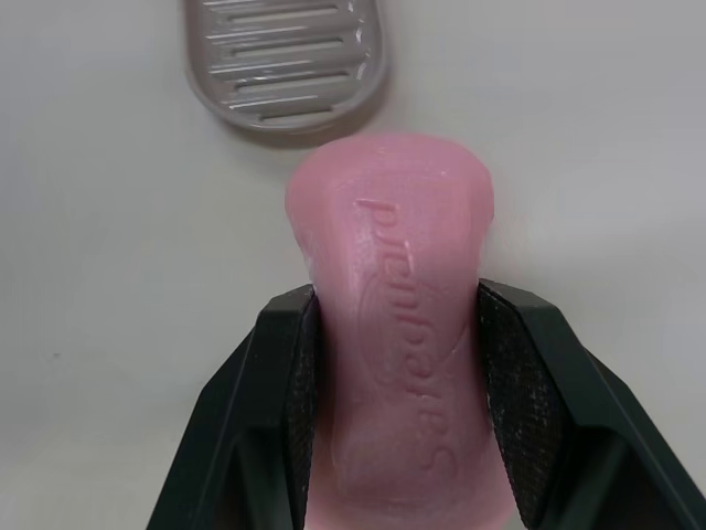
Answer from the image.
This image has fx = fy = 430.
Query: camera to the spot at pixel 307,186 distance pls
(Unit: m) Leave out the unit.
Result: 0.098
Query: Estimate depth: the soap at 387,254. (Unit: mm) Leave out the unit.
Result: 83
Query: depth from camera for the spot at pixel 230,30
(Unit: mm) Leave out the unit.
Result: 126
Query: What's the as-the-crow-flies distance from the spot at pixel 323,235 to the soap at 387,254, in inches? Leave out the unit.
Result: 0.6
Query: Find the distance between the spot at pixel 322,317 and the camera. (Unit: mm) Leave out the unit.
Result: 86
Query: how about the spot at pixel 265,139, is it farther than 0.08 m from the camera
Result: yes
